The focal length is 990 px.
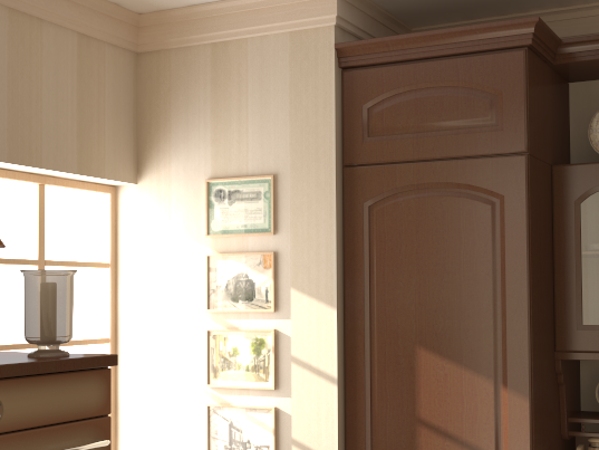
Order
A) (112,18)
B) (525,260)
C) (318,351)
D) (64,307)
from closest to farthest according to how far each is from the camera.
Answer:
1. (64,307)
2. (525,260)
3. (318,351)
4. (112,18)

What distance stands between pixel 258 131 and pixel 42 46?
74 centimetres

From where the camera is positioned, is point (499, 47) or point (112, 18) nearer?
point (499, 47)

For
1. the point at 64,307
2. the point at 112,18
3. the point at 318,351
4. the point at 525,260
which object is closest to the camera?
the point at 64,307

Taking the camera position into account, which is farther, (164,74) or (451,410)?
(164,74)

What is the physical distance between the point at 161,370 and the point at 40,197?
2.40 feet

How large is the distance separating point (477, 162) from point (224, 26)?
1.01 m

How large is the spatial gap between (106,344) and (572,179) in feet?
5.59

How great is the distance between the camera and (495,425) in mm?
2940

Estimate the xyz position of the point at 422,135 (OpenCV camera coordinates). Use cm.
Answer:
(38, -28, 310)

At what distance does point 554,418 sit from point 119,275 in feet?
5.18

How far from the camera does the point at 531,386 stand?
290cm

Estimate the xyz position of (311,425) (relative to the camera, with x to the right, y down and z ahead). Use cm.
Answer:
(4, 65, 317)

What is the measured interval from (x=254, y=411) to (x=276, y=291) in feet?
1.32

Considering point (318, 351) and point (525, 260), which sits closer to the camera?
point (525, 260)

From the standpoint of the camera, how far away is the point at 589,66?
3.25 meters

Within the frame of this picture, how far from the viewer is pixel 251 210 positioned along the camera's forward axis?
3.32 m

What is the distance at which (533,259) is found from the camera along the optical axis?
296 centimetres

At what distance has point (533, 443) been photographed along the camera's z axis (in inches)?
114

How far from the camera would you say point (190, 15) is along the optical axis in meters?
3.45

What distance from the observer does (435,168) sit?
307cm

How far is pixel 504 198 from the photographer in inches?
117

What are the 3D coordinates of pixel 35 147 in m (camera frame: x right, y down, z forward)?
(-0.82, -0.24, 3.08)
